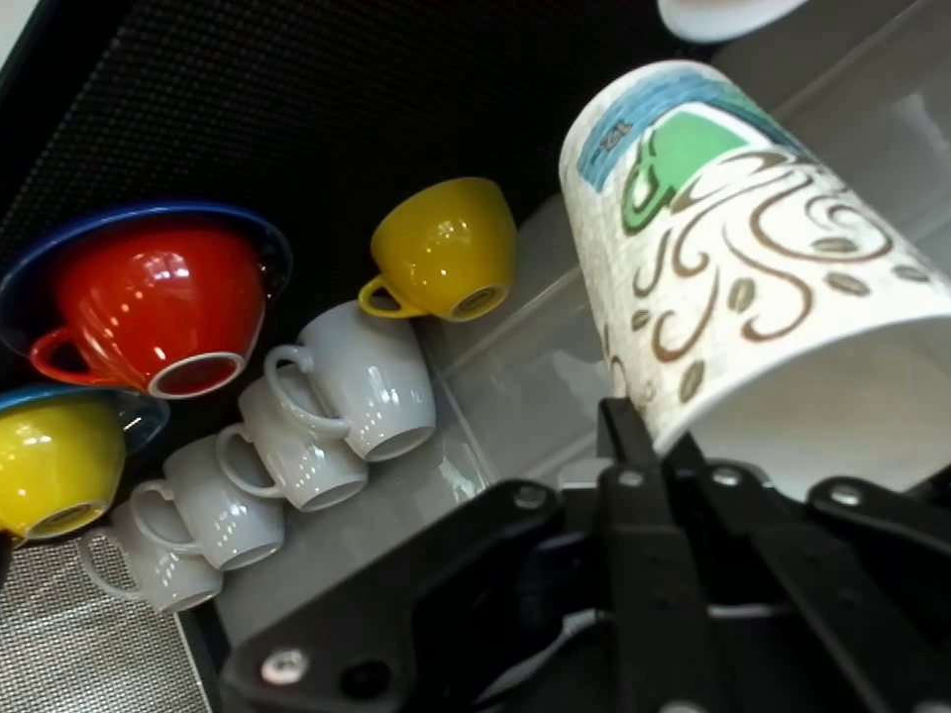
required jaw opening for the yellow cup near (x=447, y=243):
0.09 metres
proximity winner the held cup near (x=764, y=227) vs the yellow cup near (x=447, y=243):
The held cup
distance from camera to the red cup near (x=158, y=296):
0.32 metres
